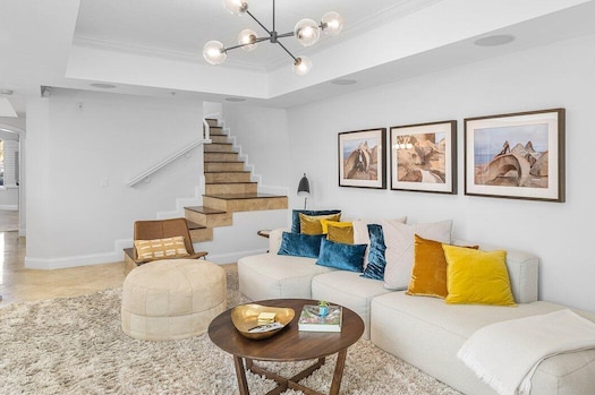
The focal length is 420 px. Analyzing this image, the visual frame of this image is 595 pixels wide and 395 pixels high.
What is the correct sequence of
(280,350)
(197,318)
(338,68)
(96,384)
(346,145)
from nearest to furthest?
(280,350) < (96,384) < (197,318) < (338,68) < (346,145)

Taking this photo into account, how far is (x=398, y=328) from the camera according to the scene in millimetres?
2806

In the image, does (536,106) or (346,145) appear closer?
(536,106)

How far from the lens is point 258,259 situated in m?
4.18

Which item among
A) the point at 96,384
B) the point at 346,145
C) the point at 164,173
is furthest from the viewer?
the point at 164,173

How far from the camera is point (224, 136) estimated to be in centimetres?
811

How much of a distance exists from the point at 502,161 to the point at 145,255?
3.49 m

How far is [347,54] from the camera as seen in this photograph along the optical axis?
383 cm

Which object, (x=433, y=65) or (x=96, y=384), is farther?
(x=433, y=65)

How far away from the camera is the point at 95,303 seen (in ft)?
13.5

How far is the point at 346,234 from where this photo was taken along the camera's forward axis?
405cm

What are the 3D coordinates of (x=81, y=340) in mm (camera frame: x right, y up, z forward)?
(-1619, -1068, 3276)

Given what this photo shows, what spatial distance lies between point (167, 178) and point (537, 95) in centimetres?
495

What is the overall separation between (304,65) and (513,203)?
190cm

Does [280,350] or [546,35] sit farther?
[546,35]

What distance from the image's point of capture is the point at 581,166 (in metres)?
2.69

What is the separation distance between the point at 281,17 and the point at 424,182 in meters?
1.93

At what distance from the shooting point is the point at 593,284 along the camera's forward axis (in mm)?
2673

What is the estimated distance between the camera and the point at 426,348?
260cm

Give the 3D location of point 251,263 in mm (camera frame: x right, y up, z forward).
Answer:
(-447, -635, 4115)

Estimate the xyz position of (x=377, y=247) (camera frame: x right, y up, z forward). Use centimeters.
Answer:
(69, -43, 357)

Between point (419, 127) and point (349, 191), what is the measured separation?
4.24 feet

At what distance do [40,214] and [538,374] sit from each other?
5723 mm
